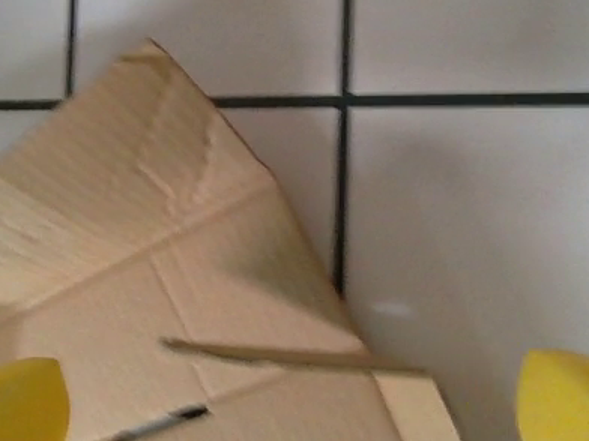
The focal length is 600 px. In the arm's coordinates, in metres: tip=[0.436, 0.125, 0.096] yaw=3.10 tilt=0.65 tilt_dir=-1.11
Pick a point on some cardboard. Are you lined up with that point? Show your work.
Cardboard: at (128, 230)
Going straight down, the gripper lands at: (385, 311)
Error right in the picture: about -0.080 m
Error up in the picture: about 0.024 m
Picture right, in the arm's axes = (cos(yaw), sin(yaw)) = (cos(3.10), sin(3.10)) = (-0.999, 0.042)
Picture up, in the arm's axes = (-sin(yaw), cos(yaw)) = (-0.042, -0.999)
Move = error right * picture right + error up * picture up = -0.080 * (-0.999, 0.042) + 0.024 * (-0.042, -0.999) = (0.079, -0.027) m
Target = tip + move = (0.436, 0.125) + (0.079, -0.027) = (0.515, 0.098) m
Length of the move = sqrt(0.079^2 + (-0.027)^2) = 0.083 m
Lined up (within 0.02 m)? 0.083 >= 0.02, so no
